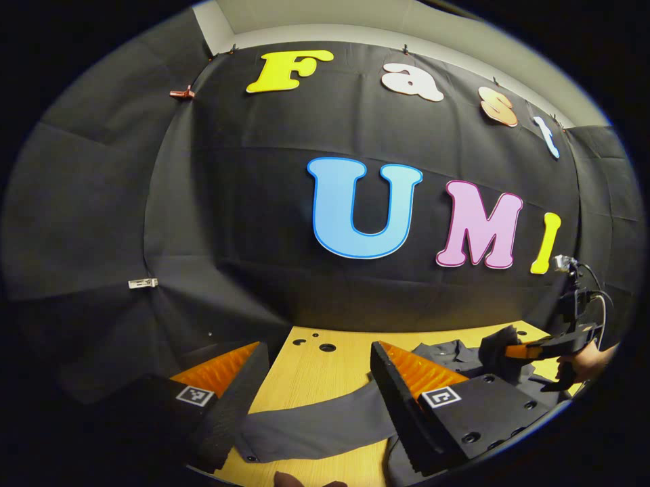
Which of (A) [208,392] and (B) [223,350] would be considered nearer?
(A) [208,392]

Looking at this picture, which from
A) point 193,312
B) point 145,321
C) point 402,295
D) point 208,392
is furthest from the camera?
point 402,295

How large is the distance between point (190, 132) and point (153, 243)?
416 millimetres

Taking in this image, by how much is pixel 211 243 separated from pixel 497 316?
116.1 centimetres

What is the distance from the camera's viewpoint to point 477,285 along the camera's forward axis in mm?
633

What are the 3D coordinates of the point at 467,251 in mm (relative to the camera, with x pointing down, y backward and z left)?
(27, -609, -474)

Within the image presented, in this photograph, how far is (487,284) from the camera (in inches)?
24.78

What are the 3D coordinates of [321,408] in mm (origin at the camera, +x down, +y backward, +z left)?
(385, -322, 6)

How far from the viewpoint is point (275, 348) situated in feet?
2.218

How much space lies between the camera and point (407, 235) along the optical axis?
24.05 inches

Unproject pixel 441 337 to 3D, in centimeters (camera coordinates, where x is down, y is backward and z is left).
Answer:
(39.1, -64.8, -43.1)

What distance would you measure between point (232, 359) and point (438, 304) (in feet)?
2.412

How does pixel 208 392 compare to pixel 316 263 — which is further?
pixel 316 263

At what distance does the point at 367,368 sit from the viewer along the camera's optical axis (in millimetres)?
481

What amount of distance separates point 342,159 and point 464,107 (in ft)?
1.855

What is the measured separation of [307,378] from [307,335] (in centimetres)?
23.2

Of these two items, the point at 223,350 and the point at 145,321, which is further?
the point at 223,350

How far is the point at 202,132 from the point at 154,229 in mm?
384

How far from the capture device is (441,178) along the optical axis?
57.4 cm

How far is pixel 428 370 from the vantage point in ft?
0.286

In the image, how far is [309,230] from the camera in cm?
61.0

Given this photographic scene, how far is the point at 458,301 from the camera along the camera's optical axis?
0.649m

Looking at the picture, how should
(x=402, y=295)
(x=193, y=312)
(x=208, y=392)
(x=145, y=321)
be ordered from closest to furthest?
(x=208, y=392), (x=145, y=321), (x=193, y=312), (x=402, y=295)
